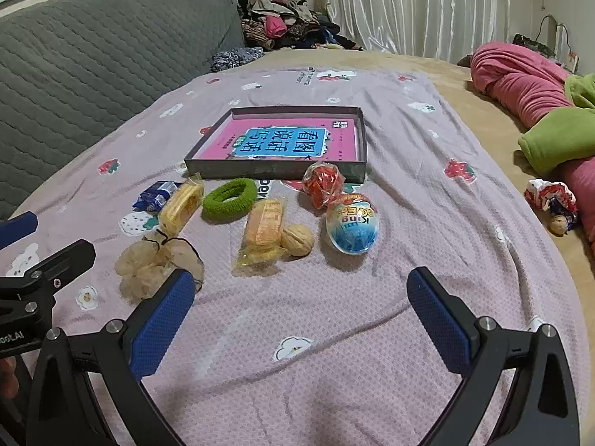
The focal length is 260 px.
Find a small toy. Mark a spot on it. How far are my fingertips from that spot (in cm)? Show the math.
Where the fingertips would meet: pixel (304, 266), depth ≈ 12.9 cm
Small toy: pixel (322, 180), depth ≈ 30.8 cm
Forward = object depth - fingertip depth = 30.8 - 12.9 = 17.9 cm
Right of the fingertips ≈ 2.2 cm
Down from the fingertips ≈ -5.5 cm
Total distance = √(forward² + right² + down²) = √(17.9² + 2.2² + (-5.5)²) = 18.9 cm
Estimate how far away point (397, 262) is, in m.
0.250
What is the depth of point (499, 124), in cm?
55.3
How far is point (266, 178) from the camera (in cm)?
40.4
